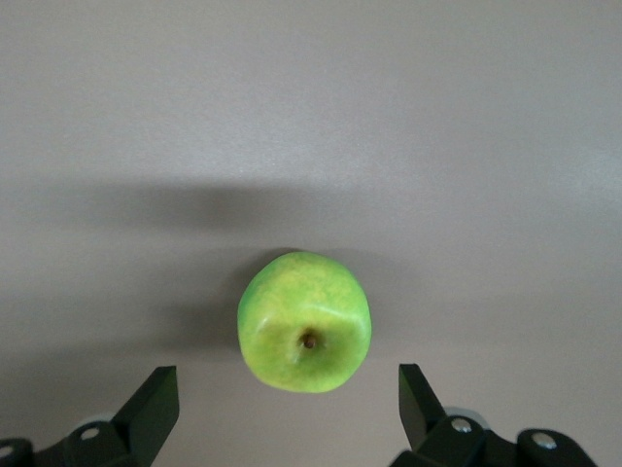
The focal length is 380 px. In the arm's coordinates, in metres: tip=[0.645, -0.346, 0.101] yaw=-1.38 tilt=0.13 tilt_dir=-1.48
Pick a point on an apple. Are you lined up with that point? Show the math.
Apple: at (303, 310)
Spot straight below the gripper: (283, 336)
Gap right in the picture: about 0.011 m
Gap up in the picture: about 0.014 m
Picture right, in the arm's axes = (cos(yaw), sin(yaw)) = (cos(-1.38), sin(-1.38)) = (0.190, -0.982)
Picture up, in the arm's axes = (-sin(yaw), cos(yaw)) = (0.982, 0.190)
Move = gap right * picture right + gap up * picture up = 0.011 * (0.190, -0.982) + 0.014 * (0.982, 0.190) = (0.016, -0.008) m
New position = tip + move = (0.645, -0.346) + (0.016, -0.008) = (0.661, -0.354) m
Distance to move = sqrt(0.016^2 + (-0.008)^2) = 0.018 m
Lined up (within 0.02 m)? 0.018 < 0.02, so yes
